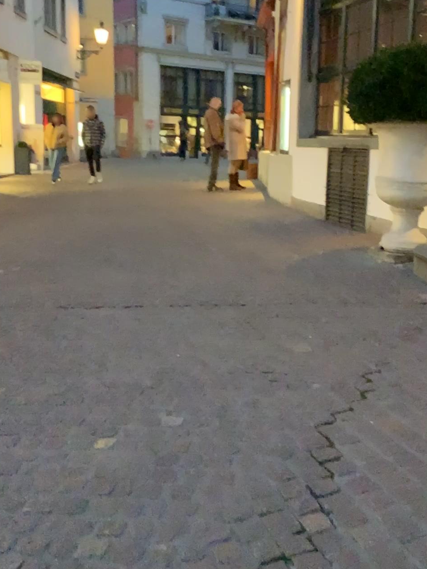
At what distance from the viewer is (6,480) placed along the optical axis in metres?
2.70

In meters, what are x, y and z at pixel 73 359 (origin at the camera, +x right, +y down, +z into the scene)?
(-0.76, 0.41, 3.92)

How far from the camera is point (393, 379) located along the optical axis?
337 centimetres

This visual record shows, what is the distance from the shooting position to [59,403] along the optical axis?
3.35 m

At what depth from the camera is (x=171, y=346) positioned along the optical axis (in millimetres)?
4037

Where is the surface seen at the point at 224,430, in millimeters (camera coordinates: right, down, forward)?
(48, 600, 2972)

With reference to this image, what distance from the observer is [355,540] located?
2.17m

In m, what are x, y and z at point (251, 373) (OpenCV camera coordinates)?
(0.19, 0.44, 3.58)

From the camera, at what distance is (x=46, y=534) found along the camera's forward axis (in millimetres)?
2345

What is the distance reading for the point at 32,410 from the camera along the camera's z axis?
3.31 metres

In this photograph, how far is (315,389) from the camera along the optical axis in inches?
131

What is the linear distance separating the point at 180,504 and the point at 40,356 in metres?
1.81

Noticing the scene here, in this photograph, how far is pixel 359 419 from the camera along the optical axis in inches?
117
